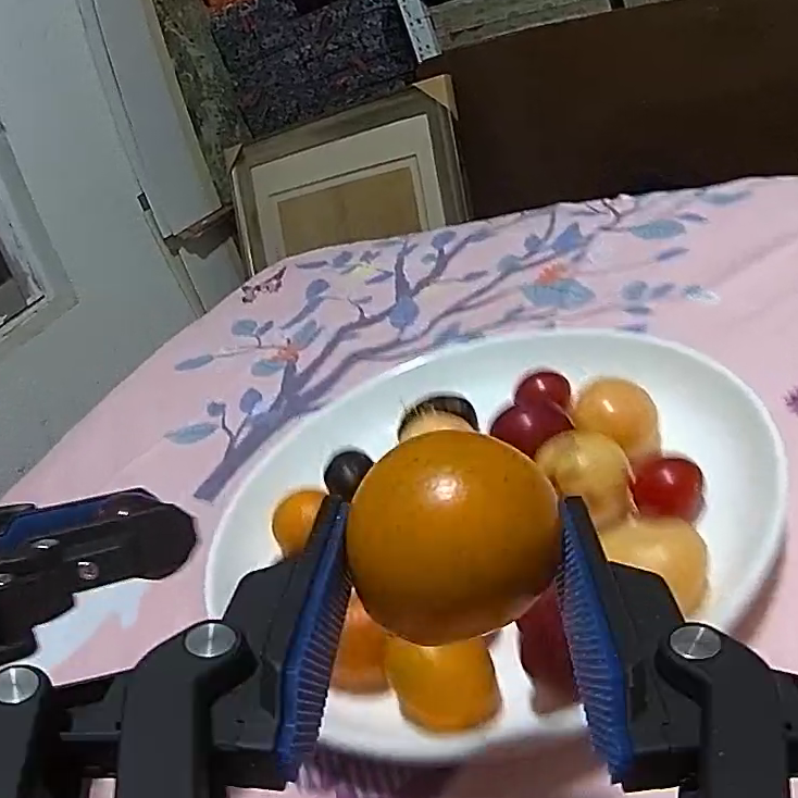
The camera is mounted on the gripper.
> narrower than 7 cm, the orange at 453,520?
Yes
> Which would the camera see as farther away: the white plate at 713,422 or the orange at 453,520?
The white plate
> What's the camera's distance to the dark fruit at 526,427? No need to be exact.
About 12 in
